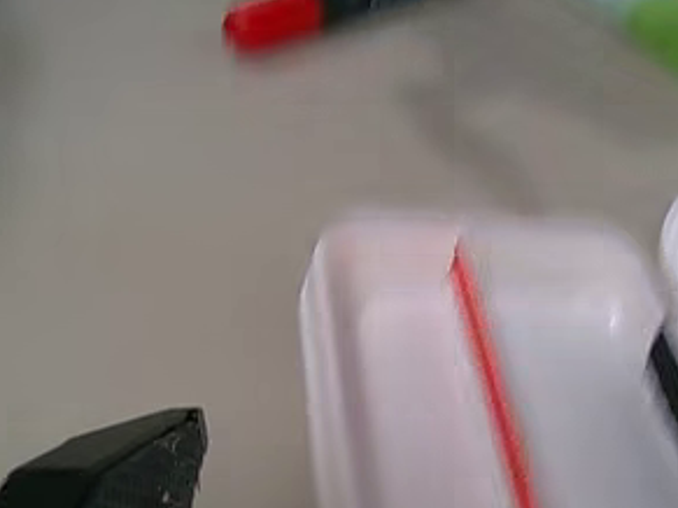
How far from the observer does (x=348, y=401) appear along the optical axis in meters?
0.204

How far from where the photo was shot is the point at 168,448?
93 mm

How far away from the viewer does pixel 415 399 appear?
0.214 metres

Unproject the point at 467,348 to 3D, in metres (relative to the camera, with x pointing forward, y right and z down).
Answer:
(0.226, 0.032, 0.024)

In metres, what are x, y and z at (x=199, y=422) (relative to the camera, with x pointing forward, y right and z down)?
(0.104, -0.015, 0.019)

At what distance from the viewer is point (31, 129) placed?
0.887ft

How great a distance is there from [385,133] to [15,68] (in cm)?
11.2

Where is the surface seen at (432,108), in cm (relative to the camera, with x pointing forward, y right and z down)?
(29.6, 3.0, -4.5)

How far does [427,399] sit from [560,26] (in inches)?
7.33

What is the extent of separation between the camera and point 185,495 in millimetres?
97

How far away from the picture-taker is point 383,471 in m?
0.198

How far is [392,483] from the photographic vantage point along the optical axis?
0.195 meters

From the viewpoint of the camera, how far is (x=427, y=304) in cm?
23.6

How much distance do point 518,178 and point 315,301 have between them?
0.089 metres

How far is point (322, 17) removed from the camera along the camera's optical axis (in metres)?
0.325
